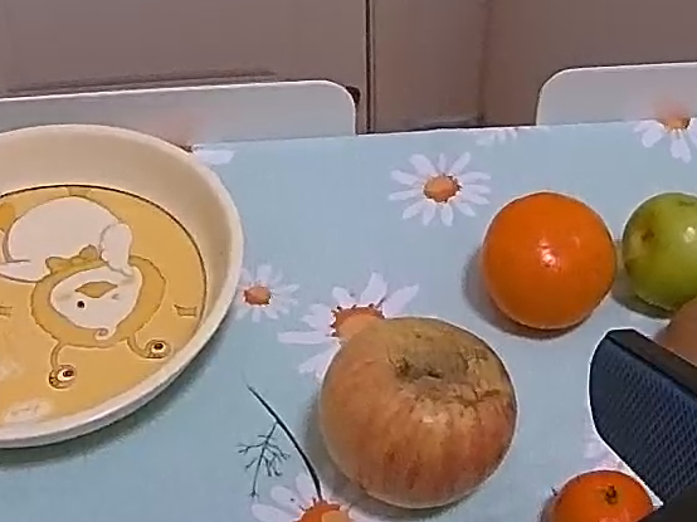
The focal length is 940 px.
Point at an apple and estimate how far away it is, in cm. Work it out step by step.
Position in the image: (417, 409)
Opposite edges: (326, 370), (504, 456)
Span in the image = √((504 − 326)² + (456 − 370)²) = 198 px
True span ≈ 7.1 cm
Distance from the camera = focal length × true span ÷ span in the image = 940 × 7.1 ÷ 198 = 33.7 cm
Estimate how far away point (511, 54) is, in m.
1.35
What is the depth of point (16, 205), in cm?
48.4
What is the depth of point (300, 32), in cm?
150.1
